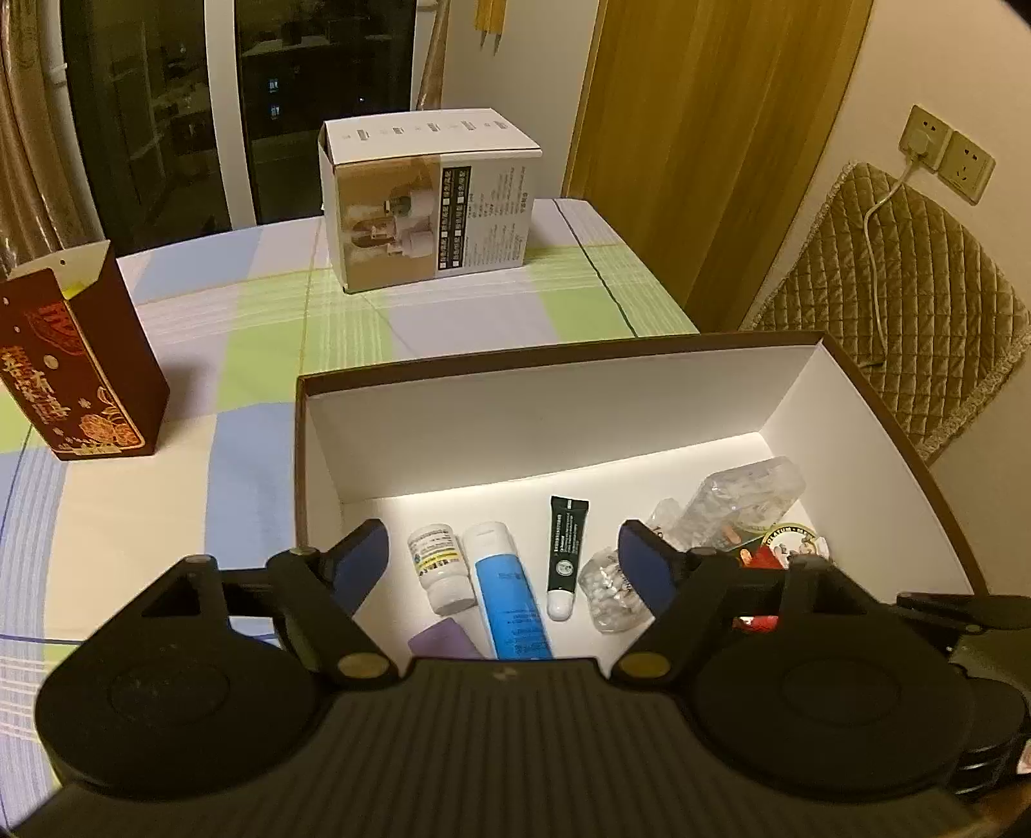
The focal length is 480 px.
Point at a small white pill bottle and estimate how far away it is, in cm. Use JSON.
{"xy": [440, 568], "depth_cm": 25.0}
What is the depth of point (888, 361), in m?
0.56
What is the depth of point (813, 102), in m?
0.55
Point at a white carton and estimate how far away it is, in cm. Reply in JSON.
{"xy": [428, 206], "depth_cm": 38.4}
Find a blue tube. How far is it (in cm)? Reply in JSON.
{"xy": [508, 595], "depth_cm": 24.3}
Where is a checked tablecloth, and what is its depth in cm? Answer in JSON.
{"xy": [257, 309], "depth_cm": 40.0}
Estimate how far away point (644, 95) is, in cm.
50.3
